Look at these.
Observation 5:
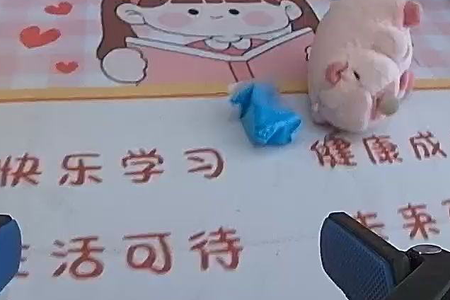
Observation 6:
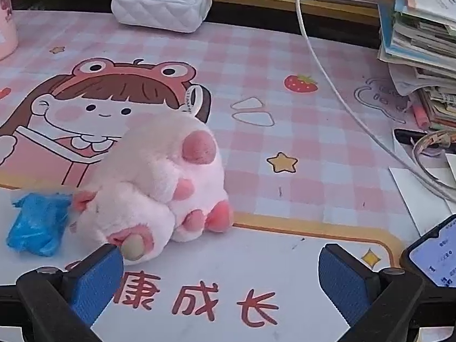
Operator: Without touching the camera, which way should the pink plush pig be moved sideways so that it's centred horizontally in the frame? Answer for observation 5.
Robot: left
